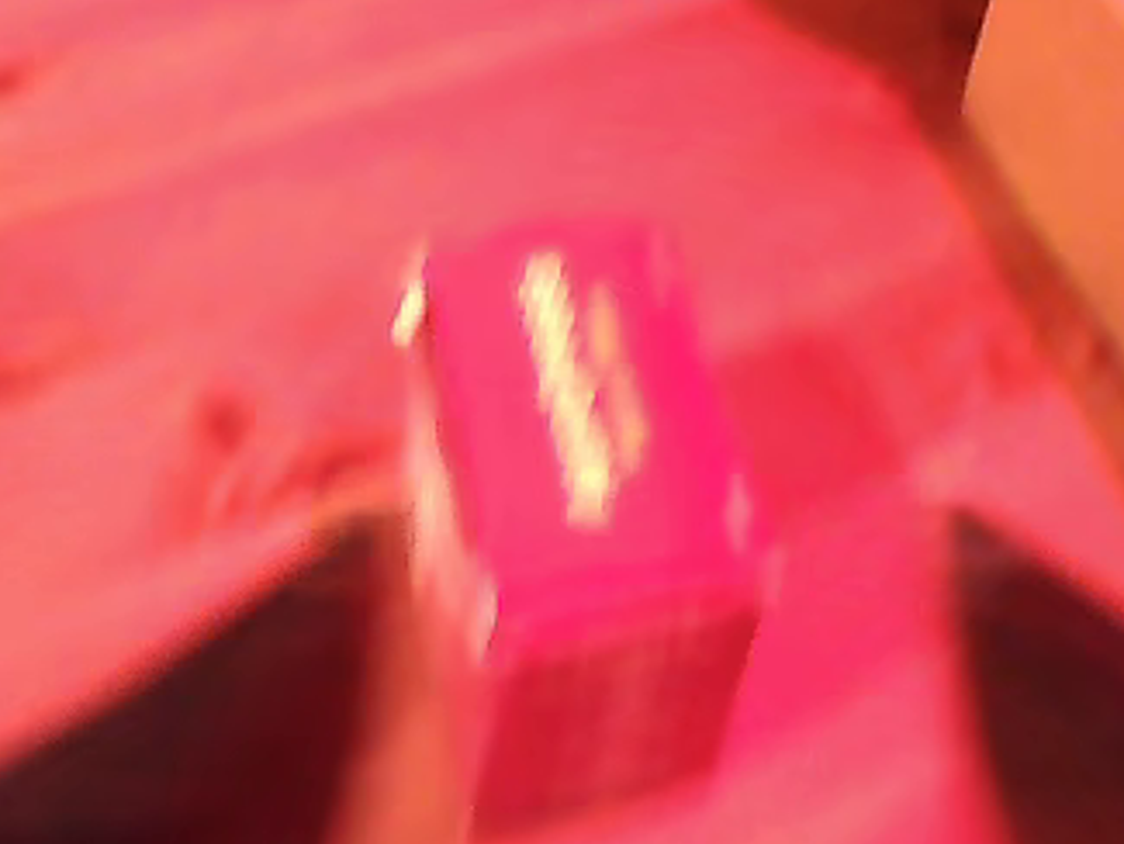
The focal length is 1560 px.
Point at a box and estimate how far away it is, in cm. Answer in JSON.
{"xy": [593, 558], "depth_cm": 21.2}
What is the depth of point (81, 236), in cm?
33.1
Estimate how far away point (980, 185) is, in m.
0.37
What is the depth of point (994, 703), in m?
0.11
